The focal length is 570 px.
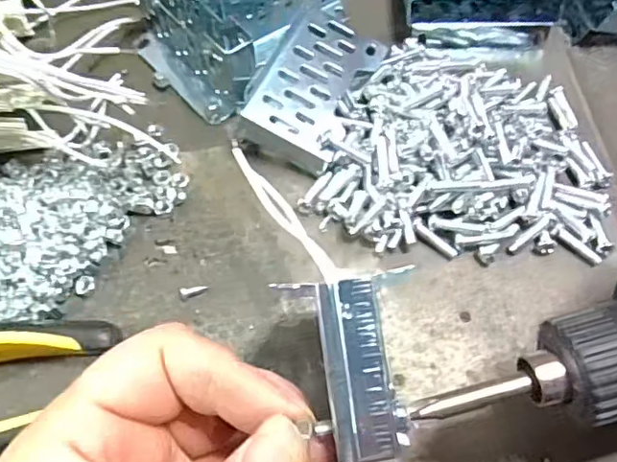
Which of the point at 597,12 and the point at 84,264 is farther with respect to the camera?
the point at 597,12

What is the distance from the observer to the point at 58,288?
0.758 ft

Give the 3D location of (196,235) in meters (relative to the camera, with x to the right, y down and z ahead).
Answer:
(-0.048, 0.002, 0.241)

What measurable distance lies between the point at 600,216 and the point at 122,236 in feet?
0.673

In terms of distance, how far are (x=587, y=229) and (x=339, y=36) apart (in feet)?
0.467

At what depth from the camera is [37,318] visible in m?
0.227

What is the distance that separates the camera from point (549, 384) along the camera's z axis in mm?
141

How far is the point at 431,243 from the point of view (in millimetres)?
243

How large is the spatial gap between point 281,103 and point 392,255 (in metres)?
0.083

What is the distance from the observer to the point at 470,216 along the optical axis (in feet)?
0.802

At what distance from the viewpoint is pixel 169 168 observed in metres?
0.258

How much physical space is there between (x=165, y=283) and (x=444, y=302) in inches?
4.50

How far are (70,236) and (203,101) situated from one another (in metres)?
0.093

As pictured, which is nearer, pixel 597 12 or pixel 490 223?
pixel 490 223

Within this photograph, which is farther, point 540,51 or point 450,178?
point 540,51

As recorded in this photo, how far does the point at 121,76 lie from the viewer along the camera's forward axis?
0.284 m

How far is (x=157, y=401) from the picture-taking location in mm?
147

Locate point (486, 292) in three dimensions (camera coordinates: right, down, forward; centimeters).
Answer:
(7.4, 2.6, 23.8)

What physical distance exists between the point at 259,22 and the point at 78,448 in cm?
21.5

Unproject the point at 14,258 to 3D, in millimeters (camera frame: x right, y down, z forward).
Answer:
(-119, 11, 230)

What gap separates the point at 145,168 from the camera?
10.05 inches

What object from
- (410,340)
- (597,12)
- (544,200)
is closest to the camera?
(410,340)

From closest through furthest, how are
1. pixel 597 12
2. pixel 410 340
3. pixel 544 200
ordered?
pixel 410 340, pixel 544 200, pixel 597 12
